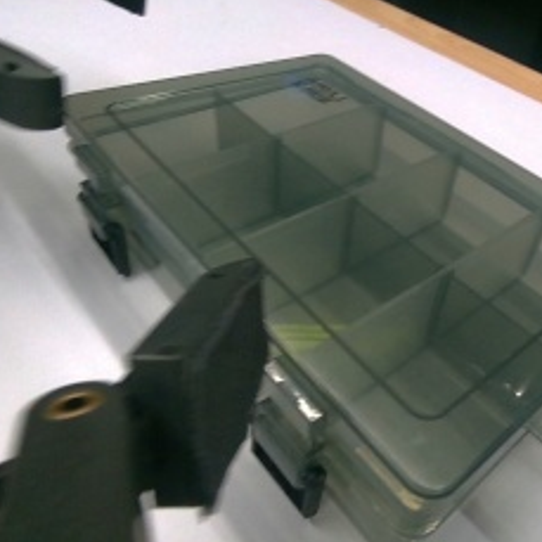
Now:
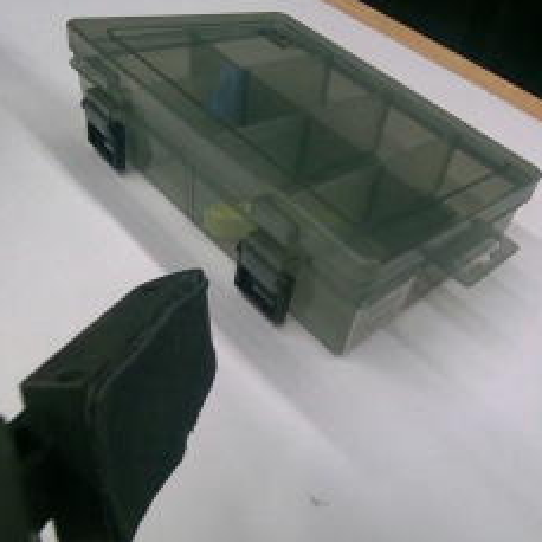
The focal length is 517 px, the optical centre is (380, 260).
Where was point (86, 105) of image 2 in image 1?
[81, 200]
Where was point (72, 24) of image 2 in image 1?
[64, 103]
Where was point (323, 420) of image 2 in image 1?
out of view
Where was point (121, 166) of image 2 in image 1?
[125, 270]
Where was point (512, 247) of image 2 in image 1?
out of view
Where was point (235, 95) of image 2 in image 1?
[264, 169]
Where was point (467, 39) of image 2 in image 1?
[540, 41]
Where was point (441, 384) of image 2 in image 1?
out of view
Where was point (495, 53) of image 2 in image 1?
out of view
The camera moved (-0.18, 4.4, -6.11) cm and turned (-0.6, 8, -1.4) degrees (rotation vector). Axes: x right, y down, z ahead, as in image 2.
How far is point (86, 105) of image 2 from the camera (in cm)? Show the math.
Match in image 1: (81, 200)
Lens distortion: small
Corrected for the turn = (81, 200) rotated by (0.6, -8, 1.4) degrees = (-23, 179)
Parallax in x = -23 - 86 = -109 px
Pixels from centre = -23 - 380 = -403 px
Depth = (focal length × move right - pixels from centre × move ahead) / parallax = (517 × (-0.18) - (-403) × (-6.11)) / (-109) = (-93.06 - 2462.33) / (-109) = -2555.39 / (-109) = 23.4 cm
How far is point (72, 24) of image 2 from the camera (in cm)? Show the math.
Match in image 1: (64, 103)
Lens distortion: small
Corrected for the turn = (64, 103) rotated by (0.6, -8, 1.4) degrees = (-42, 71)
Parallax in x = -42 - 72 = -114 px
Pixels from centre = -42 - 380 = -422 px
Depth = (focal length × move right - pixels from centre × move ahead) / parallax = (517 × (-0.18) - (-422) × (-6.11)) / (-114) = (-93.06 - 2578.42) / (-114) = -2671.48 / (-114) = 23.4 cm
